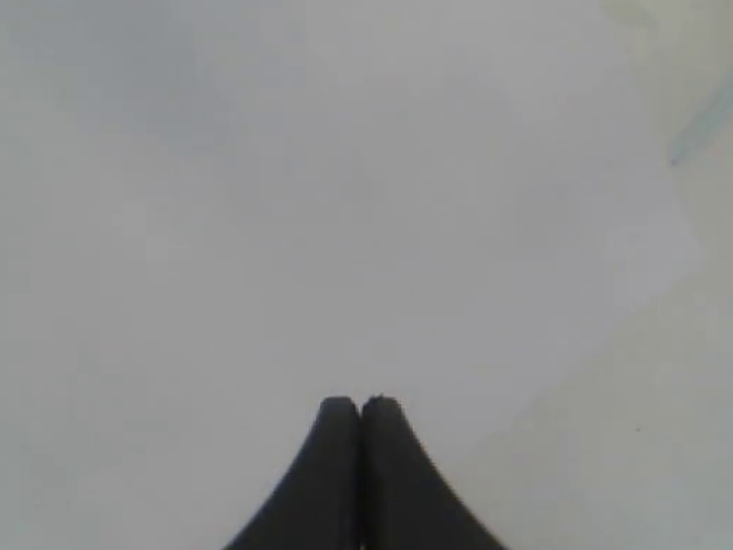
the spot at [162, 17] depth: 14.3 cm.
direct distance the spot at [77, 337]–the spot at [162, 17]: 6.7 cm.
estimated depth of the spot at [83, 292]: 14.0 cm.
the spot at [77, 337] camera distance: 13.9 cm.
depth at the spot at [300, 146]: 15.8 cm.
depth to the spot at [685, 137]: 20.7 cm.
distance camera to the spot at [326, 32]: 15.8 cm.
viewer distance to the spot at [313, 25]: 15.7 cm.
